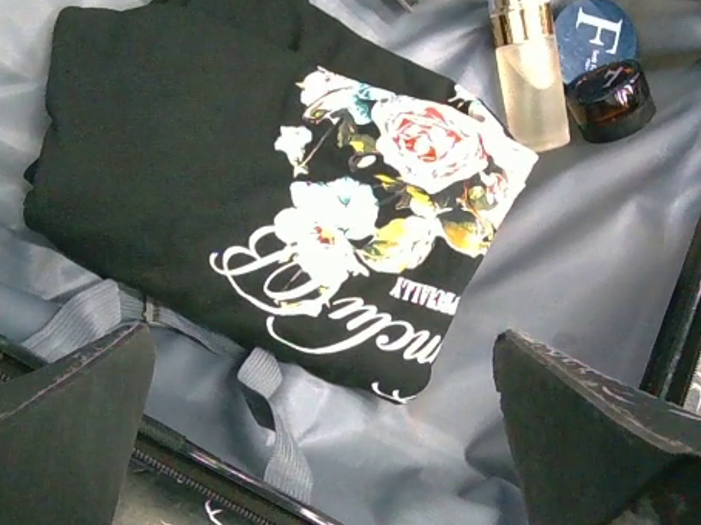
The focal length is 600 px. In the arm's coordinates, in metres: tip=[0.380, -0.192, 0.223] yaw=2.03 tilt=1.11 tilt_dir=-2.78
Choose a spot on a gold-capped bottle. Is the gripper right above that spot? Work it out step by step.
Gold-capped bottle: at (521, 17)
Going straight down, the gripper lands at: (253, 376)
Gap right in the image ≈ 0.151 m
Gap up in the image ≈ 0.219 m
Image right, in the arm's axes = (cos(yaw), sin(yaw)) = (cos(2.03), sin(2.03)) = (-0.443, 0.896)
Image up, in the arm's axes = (-sin(yaw), cos(yaw)) = (-0.896, -0.443)
Move = gap right * image right + gap up * image up = 0.151 * (-0.443, 0.896) + 0.219 * (-0.896, -0.443) = (-0.263, 0.038) m
New position = tip + move = (0.380, -0.192) + (-0.263, 0.038) = (0.117, -0.154) m
Distance to move = sqrt((-0.263)^2 + 0.038^2) = 0.266 m
Lined up (within 0.02 m)? 0.266 >= 0.02, so no
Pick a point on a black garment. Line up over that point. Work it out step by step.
Black garment: at (319, 230)
Going straight down, the gripper lands at: (253, 376)
Gap right in the image ≈ 0.031 m
Gap up in the image ≈ 0.078 m
Image right, in the arm's axes = (cos(yaw), sin(yaw)) = (cos(2.03), sin(2.03)) = (-0.443, 0.896)
Image up, in the arm's axes = (-sin(yaw), cos(yaw)) = (-0.896, -0.443)
Move = gap right * image right + gap up * image up = 0.031 * (-0.443, 0.896) + 0.078 * (-0.896, -0.443) = (-0.084, -0.007) m
New position = tip + move = (0.380, -0.192) + (-0.084, -0.007) = (0.296, -0.199) m
Distance to move = sqrt((-0.084)^2 + (-0.007)^2) = 0.084 m
Lined up already (within 0.02 m)? 0.084 >= 0.02, so no
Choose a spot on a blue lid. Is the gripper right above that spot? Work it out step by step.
Blue lid: at (597, 36)
Going straight down, the gripper lands at: (253, 376)
Gap right in the image ≈ 0.212 m
Gap up in the image ≈ 0.224 m
Image right, in the arm's axes = (cos(yaw), sin(yaw)) = (cos(2.03), sin(2.03)) = (-0.443, 0.896)
Image up, in the arm's axes = (-sin(yaw), cos(yaw)) = (-0.896, -0.443)
Move = gap right * image right + gap up * image up = 0.212 * (-0.443, 0.896) + 0.224 * (-0.896, -0.443) = (-0.295, 0.091) m
New position = tip + move = (0.380, -0.192) + (-0.295, 0.091) = (0.085, -0.101) m
Distance to move = sqrt((-0.295)^2 + 0.091^2) = 0.309 m
Lined up (within 0.02 m)? 0.309 >= 0.02, so no
